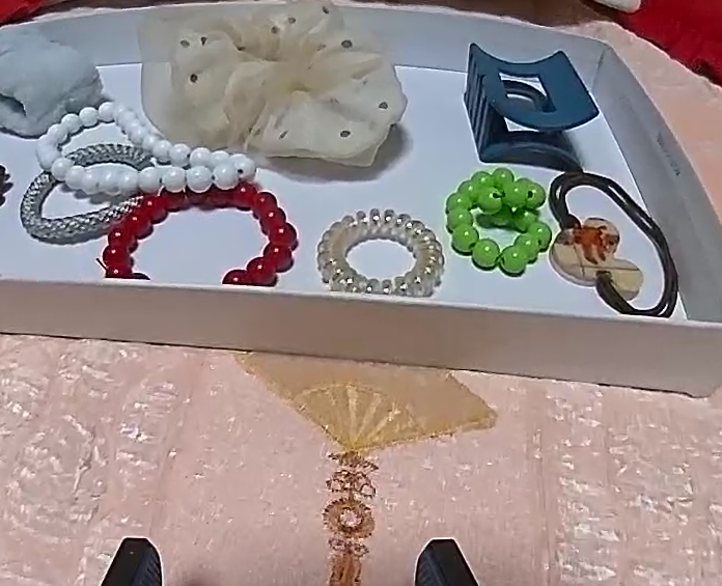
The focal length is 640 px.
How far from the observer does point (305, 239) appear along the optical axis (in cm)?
22.6

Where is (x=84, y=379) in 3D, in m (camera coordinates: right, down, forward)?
(-0.083, 0.025, 0.180)

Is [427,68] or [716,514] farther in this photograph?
[427,68]

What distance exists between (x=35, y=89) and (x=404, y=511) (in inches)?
9.62

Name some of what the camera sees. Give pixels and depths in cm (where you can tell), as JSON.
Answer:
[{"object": "grey-blue cloth roll", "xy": [24, 79], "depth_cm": 26.0}, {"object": "white bead strand", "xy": [113, 178]}, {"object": "cream scrunchie", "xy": [273, 79], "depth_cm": 25.3}, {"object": "charm", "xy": [585, 256], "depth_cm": 22.3}, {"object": "green bead tie", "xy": [498, 219]}, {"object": "red bead bracelet", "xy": [205, 236]}]

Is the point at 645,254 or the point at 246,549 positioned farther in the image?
the point at 645,254

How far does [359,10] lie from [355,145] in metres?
0.117

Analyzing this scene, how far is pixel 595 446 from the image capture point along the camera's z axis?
175 millimetres

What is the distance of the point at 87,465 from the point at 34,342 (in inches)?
2.12

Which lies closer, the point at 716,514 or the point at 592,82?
the point at 716,514

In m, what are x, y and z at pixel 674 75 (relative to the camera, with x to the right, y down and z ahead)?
(0.194, -0.139, 0.345)

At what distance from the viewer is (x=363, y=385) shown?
0.185 metres

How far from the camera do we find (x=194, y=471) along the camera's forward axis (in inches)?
6.35

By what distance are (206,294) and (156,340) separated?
0.101 feet

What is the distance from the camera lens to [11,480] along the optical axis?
0.504ft

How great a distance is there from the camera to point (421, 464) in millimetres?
168

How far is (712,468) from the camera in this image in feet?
0.561

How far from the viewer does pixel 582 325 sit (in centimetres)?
17.3
